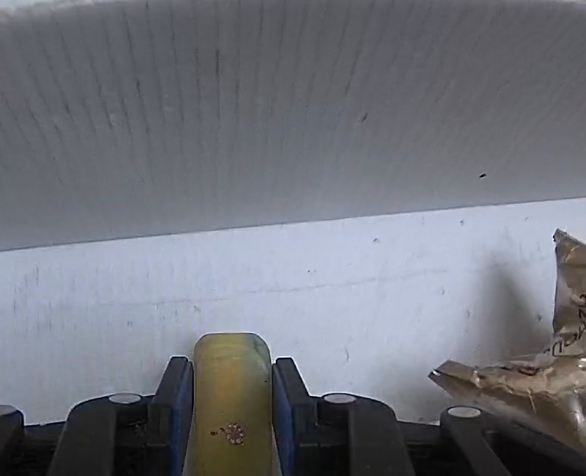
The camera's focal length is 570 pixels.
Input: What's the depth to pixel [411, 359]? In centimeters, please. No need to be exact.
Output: That's 19 cm.
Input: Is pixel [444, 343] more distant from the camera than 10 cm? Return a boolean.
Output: True
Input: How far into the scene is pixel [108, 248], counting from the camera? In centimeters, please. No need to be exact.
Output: 19 cm or so.
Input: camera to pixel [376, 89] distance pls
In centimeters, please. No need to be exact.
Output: 13 cm or so.
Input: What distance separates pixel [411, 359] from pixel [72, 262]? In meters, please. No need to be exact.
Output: Close to 0.12 m.
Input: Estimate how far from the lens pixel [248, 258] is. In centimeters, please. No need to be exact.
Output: 19 cm, roughly.
